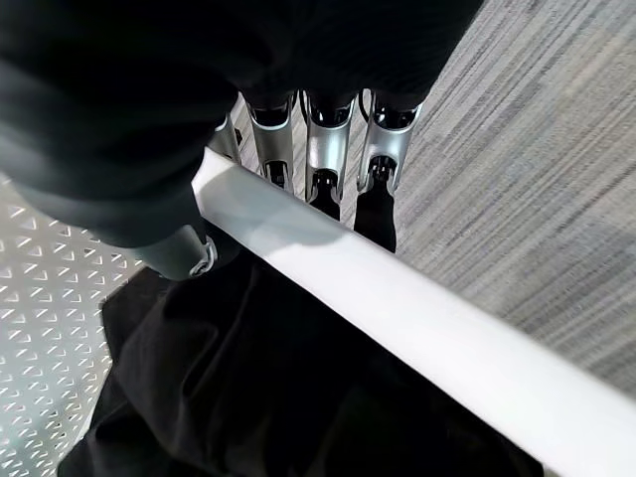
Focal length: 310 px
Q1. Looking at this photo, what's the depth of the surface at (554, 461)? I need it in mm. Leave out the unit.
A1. 70

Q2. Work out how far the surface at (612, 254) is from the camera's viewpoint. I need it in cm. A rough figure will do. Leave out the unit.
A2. 50

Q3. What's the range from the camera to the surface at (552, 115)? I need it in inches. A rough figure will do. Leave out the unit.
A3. 23

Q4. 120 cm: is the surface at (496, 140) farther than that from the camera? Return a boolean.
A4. False

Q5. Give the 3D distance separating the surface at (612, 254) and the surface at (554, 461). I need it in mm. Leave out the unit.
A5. 612

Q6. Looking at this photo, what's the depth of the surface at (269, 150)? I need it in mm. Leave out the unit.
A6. 142

